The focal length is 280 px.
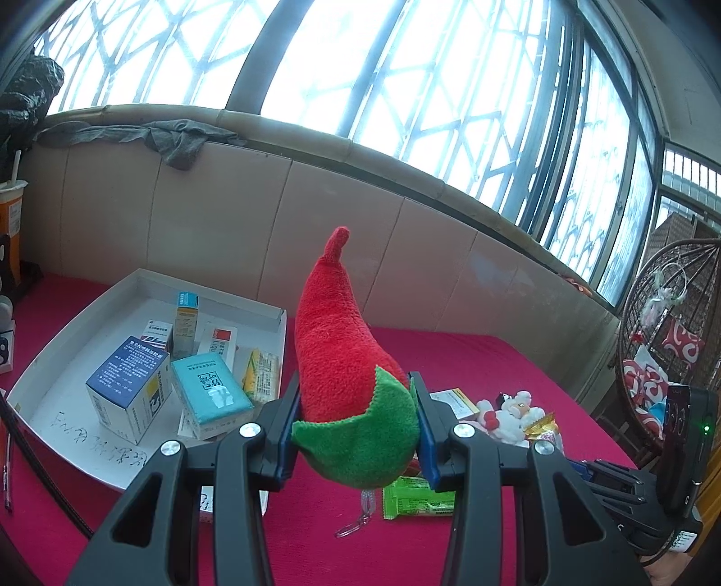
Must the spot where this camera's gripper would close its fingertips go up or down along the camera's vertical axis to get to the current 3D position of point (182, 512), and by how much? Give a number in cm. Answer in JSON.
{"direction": "down", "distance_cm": 1.9}

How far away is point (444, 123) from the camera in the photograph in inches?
24.53

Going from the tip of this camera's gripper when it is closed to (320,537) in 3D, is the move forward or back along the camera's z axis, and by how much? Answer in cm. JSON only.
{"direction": "forward", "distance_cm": 3.3}

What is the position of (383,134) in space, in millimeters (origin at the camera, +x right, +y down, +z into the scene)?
(66, -425, 598)

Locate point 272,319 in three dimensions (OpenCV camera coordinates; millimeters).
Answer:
(-124, 21, 396)

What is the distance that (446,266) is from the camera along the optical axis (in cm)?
54.8

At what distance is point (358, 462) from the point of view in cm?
7.6

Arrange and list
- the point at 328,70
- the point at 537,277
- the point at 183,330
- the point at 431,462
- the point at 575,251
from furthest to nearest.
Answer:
the point at 575,251 → the point at 537,277 → the point at 328,70 → the point at 183,330 → the point at 431,462

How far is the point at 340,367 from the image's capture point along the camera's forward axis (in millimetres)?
95

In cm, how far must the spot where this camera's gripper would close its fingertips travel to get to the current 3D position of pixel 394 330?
43.6

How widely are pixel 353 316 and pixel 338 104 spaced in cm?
60.4

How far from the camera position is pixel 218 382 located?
204mm

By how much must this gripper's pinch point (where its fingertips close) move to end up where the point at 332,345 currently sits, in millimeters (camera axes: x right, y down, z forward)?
(-9, -20, -27)

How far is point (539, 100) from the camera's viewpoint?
635mm

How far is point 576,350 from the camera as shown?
45.80 inches

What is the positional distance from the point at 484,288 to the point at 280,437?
644 mm

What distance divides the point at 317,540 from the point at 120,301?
0.381 meters

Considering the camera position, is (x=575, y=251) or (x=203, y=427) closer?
(x=203, y=427)

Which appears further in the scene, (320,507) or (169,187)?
(169,187)

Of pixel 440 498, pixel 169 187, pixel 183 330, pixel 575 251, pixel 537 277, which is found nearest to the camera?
pixel 440 498

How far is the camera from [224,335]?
30.6 cm

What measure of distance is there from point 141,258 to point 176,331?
18.6 centimetres

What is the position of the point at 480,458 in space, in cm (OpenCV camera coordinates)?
(3.4, 4.2, 6.3)

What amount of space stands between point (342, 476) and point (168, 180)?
0.420 metres

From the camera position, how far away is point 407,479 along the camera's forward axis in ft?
0.762

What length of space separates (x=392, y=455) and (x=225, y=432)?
172 mm

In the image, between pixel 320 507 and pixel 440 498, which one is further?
pixel 440 498
